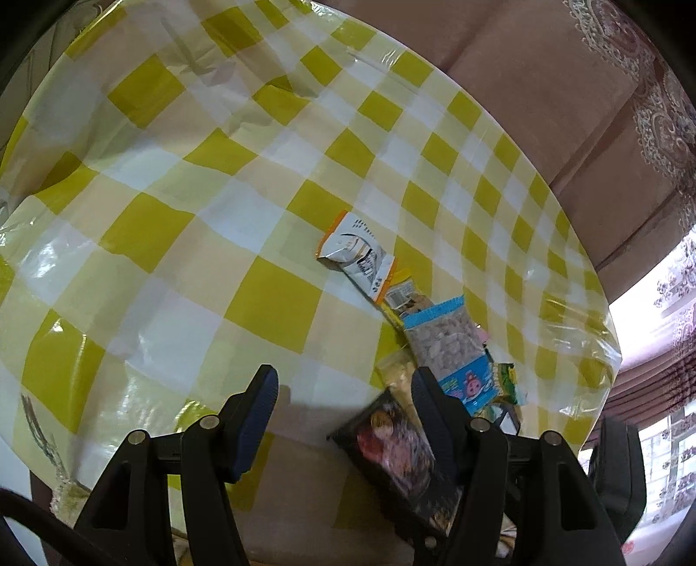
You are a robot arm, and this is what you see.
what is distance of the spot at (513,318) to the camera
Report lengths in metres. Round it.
It's roughly 0.37 metres from the lens.
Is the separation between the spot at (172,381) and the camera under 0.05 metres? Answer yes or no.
No
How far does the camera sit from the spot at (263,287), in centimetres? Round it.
Depth: 18 centimetres.
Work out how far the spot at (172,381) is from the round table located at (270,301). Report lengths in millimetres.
~84 millimetres
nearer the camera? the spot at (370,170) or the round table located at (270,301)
The closer one is the round table located at (270,301).
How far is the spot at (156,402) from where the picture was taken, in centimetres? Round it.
The depth is 11 centimetres.
